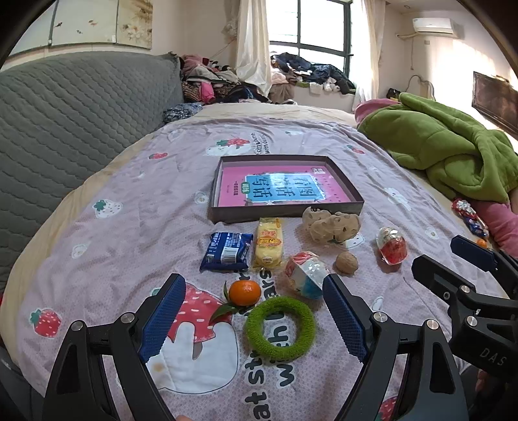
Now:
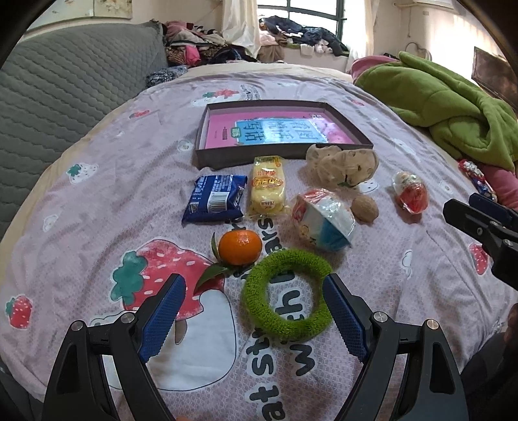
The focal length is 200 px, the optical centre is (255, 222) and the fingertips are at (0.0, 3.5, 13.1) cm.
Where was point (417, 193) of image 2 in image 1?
[395, 247]
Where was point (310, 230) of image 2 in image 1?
[296, 283]
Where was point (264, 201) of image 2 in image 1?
[264, 257]
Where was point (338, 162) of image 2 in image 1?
[328, 224]
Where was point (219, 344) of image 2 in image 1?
[226, 361]
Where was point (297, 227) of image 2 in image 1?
[287, 280]
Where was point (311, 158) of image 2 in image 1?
[307, 218]
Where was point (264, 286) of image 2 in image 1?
[261, 322]
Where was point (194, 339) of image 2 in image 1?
[207, 357]
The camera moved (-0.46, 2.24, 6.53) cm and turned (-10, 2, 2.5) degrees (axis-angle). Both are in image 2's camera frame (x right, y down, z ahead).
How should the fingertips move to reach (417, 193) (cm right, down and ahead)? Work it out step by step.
Match in image 1: (395, 247)
Lens distortion: too large to triangulate
Depth by eye ≈ 19.9 cm
Right of the camera ≈ 21.4 cm
Down from the camera ≈ -3.9 cm
Offset = (right, down, depth) − fingertips = (21.4, -3.9, 19.9) − (0.0, 3.5, 13.1) = (21.4, -7.4, 6.8) cm
Would the fingertips close on that exact spot? no
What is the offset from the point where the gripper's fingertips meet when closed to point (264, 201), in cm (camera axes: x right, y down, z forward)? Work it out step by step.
Match in image 1: (264, 257)
Lens distortion: too large to triangulate
Depth by eye ≈ 20.8 cm
Right of the camera = (x − centre x) × depth ÷ focal length = (264 − 255) × 20.8 ÷ 200 = 0.9 cm
Down from the camera = (y − centre y) × depth ÷ focal length = (201 − 222) × 20.8 ÷ 200 = -2.2 cm
Offset = (right, down, depth) − fingertips = (0.9, -2.2, 20.8) − (0.0, 3.5, 13.1) = (0.9, -5.7, 7.7) cm
Would the fingertips close on that exact spot? no
